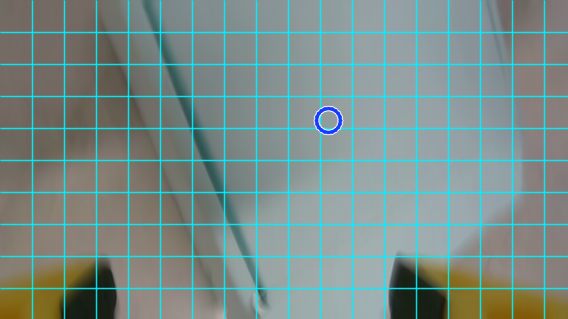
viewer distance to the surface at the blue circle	5.2 inches.
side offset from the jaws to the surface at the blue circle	Right by 1.0 inches.
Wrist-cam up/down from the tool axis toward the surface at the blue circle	Up.
